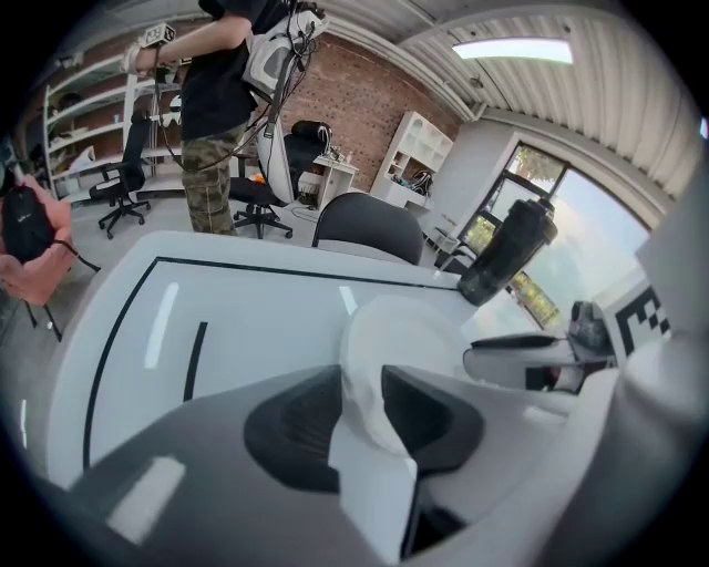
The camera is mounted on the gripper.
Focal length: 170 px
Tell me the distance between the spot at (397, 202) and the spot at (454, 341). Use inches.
107.5 in.
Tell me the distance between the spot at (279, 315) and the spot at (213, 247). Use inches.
4.4 in.
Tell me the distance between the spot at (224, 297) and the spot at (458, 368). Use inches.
8.6 in.
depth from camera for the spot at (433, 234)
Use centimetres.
296.3 cm.
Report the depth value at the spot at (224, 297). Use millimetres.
115 mm.
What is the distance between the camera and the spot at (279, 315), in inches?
5.0 in.
